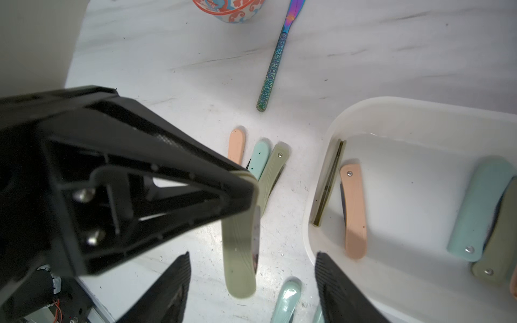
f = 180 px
finger-to-storage box @ (322, 172) gap ... 11 centimeters
